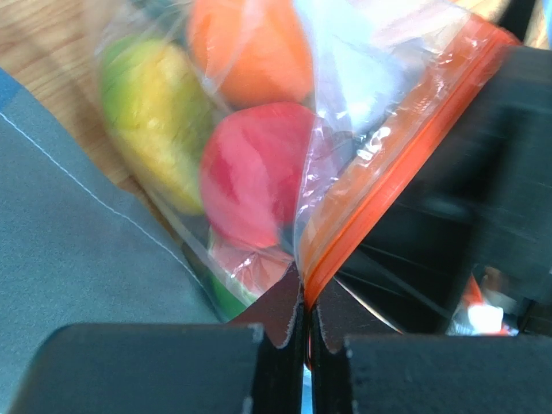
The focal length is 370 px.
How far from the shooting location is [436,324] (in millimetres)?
123

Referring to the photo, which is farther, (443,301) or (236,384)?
(443,301)

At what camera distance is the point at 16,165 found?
0.471 ft

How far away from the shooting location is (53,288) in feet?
0.44

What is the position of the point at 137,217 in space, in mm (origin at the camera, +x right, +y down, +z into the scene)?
(-68, 5, 191)

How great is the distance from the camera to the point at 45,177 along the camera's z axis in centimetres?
15.1

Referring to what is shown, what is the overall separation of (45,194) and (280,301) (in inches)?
4.17

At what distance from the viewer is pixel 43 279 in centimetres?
13.2

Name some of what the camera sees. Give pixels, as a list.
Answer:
- bag (352, 112)
- orange-red zip strip (386, 190)

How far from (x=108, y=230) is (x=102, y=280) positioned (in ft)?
0.09

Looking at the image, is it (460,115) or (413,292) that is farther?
(413,292)

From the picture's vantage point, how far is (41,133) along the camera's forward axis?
0.16 meters

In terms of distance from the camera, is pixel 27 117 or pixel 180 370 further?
pixel 27 117

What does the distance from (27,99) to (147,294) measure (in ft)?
0.32

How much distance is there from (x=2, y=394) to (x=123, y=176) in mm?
156

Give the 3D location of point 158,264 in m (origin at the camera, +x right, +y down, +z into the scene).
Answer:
(-0.055, 0.027, 0.181)

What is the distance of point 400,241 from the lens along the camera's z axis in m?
0.12

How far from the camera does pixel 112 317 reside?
5.75 inches
